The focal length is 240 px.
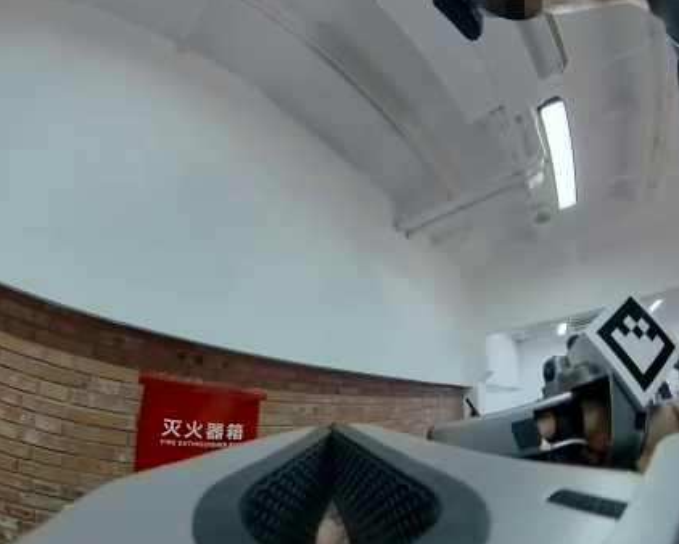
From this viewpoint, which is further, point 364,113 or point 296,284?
point 364,113

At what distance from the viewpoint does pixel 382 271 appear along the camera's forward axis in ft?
6.150

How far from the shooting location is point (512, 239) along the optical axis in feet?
10.490

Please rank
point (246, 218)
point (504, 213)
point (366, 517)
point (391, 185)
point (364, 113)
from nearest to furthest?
point (366, 517) < point (246, 218) < point (364, 113) < point (391, 185) < point (504, 213)

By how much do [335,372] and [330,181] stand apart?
1.334 meters

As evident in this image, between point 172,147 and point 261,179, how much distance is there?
479 millimetres

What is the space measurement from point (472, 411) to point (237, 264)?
323.2 cm

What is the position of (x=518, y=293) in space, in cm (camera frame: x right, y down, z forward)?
(254.4, 24.7, 300.4)

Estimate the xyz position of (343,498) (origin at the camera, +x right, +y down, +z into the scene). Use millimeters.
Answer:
(2, 94, 76)

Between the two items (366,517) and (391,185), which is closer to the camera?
(366,517)

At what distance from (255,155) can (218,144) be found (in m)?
0.221

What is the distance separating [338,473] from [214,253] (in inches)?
40.64

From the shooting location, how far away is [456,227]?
111.34 inches

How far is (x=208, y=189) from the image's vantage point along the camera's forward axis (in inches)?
40.29

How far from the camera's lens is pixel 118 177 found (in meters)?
0.736

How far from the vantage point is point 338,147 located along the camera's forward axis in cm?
197.2

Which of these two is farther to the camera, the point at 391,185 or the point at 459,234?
the point at 459,234

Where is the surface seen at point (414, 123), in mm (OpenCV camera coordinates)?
(638, -1290, 1919)

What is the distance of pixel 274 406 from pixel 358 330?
2.176ft

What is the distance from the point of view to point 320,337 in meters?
1.227

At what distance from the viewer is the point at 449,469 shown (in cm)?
5.7

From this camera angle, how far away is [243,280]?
1.016 metres

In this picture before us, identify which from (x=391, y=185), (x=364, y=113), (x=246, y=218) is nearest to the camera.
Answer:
(x=246, y=218)
